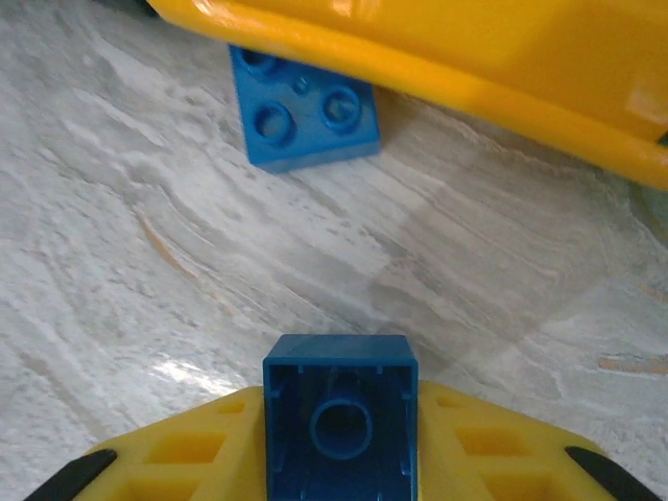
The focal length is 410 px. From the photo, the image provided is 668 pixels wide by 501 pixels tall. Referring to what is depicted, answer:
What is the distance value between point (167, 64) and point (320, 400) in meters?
0.101

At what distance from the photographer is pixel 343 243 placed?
0.113m

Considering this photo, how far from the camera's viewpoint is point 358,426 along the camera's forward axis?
0.092 meters

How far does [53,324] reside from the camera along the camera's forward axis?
4.93 inches

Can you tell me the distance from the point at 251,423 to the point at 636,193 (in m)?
0.108

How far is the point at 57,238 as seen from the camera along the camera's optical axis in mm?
123

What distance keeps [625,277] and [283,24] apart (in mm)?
103

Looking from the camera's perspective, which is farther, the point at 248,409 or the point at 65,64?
the point at 65,64

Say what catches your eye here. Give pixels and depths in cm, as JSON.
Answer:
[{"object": "loose blue brick", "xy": [303, 110], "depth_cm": 9.3}, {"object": "table", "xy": [125, 261], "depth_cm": 12.1}]

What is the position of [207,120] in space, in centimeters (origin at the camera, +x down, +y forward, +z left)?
(-3.7, 11.6, 3.7)

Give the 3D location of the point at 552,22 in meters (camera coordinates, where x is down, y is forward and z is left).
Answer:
(-0.037, 0.065, -0.035)

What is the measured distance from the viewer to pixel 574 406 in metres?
0.108

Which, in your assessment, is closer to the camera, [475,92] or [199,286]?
[475,92]

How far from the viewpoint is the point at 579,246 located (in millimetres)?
106

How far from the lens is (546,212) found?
10.7 centimetres

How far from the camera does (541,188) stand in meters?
0.107

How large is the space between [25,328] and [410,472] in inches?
4.83

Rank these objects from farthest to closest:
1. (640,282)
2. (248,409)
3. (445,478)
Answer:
(640,282), (248,409), (445,478)
